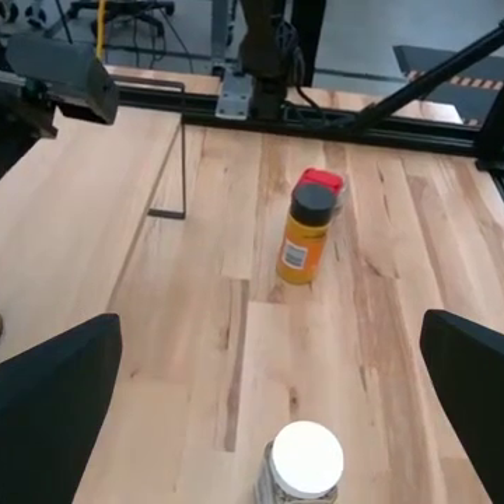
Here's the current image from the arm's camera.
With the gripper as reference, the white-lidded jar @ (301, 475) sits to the right.
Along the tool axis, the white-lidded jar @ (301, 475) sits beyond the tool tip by 4.6 inches.
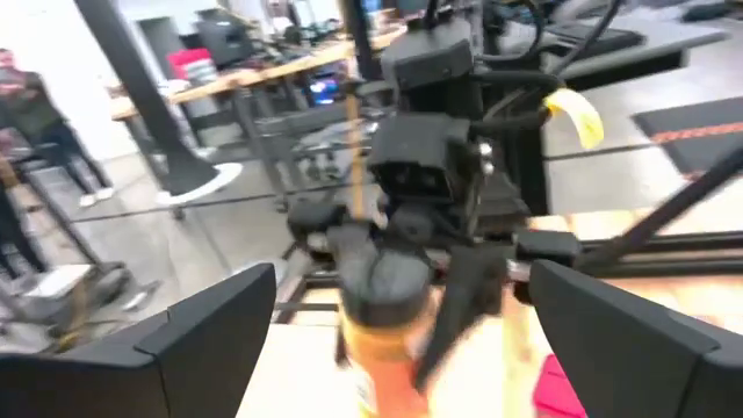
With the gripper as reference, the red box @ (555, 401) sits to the right.
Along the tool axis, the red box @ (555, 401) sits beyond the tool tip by 6.7 inches.
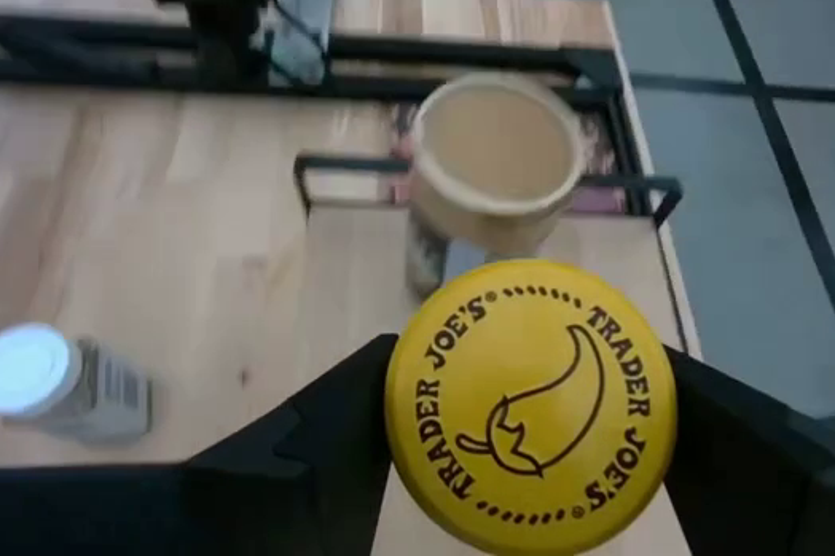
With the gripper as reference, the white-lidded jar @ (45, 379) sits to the left.
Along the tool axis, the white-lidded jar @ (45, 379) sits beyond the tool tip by 5.0 inches.
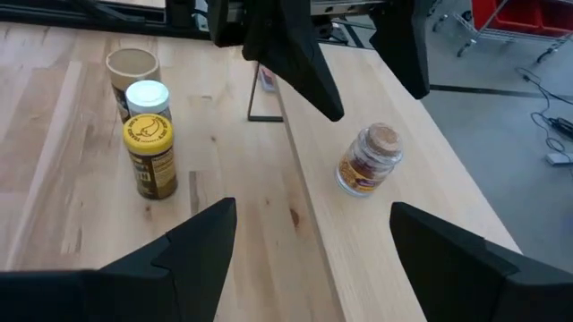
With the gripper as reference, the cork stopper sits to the right.
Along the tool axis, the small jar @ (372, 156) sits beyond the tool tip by 4.7 inches.
